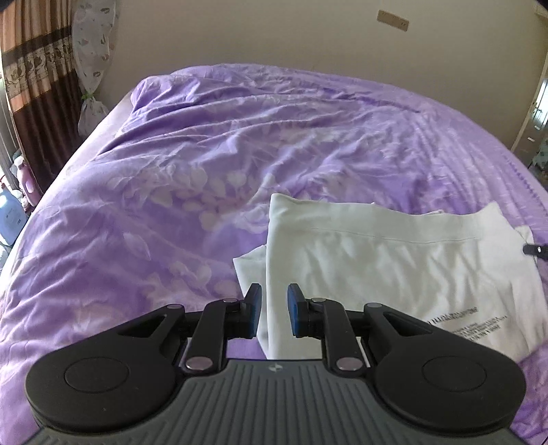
The white garment at (x=393, y=259) has a depth from the camera of 34 cm.
Along the camera's viewing axis, the purple bedspread at (x=192, y=164) is 38 cm out.
The actual distance between the white garment at (x=393, y=259) and the tied white drape at (x=91, y=65) is close to 186 cm.
The beige wall at (x=291, y=30) is at a depth of 127 cm.
A string stretched from pixel (x=306, y=117) to the beige wall at (x=291, y=30) would measure 121 cm.
